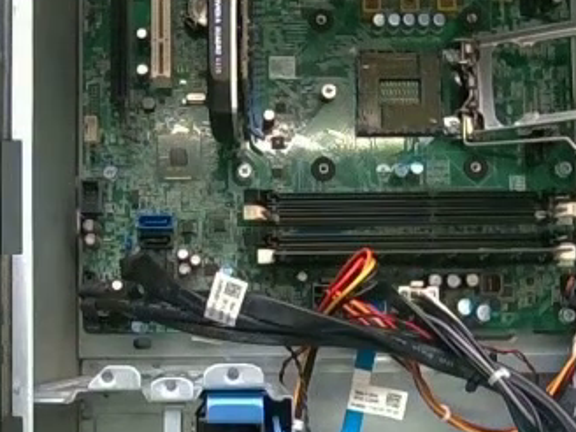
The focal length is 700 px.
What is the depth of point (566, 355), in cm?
34.4
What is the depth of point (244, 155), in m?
0.34
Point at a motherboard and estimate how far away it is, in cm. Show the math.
Position in the image: (316, 78)
Opposite edges: (82, 106), (568, 112)
Apparent span = √((568 − 82)² + (112 − 106)²) = 486 px
True span ≈ 23.3 cm
Depth = focal length × true span / apparent span = 700 × 23.3 / 486 = 33.6 cm
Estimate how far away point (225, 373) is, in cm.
20.0
